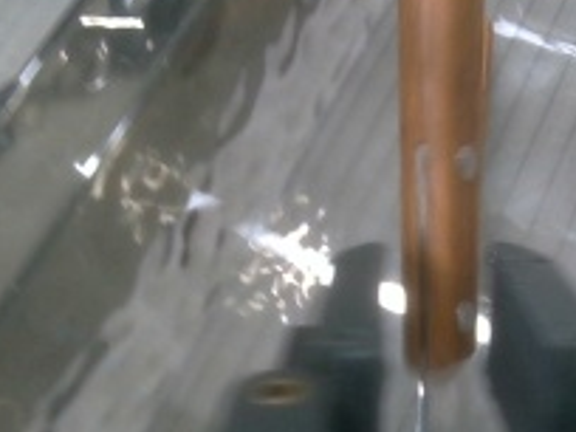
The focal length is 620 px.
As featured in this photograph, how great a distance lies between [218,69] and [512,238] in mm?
98

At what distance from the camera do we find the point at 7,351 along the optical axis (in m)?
0.171

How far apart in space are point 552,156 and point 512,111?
21mm

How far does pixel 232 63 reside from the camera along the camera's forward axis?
0.161 metres

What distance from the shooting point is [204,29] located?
14.8cm

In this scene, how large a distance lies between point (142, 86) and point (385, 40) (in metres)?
0.090

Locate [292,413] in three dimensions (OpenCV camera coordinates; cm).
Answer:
(0.1, 2.2, 6.7)

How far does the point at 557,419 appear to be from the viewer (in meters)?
0.068

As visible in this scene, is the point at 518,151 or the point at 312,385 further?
the point at 518,151

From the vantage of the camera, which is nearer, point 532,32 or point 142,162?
point 142,162

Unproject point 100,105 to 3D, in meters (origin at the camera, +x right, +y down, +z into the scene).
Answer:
(-0.047, -0.028, 0.169)

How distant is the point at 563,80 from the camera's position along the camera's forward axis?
0.199 metres

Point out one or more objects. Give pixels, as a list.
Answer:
- wooden-handled knife (441, 136)

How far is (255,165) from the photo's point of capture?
0.186m

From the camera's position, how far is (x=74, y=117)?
164 millimetres

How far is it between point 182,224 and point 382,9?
111mm

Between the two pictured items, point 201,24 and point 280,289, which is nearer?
point 201,24

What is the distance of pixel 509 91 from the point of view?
0.664 feet
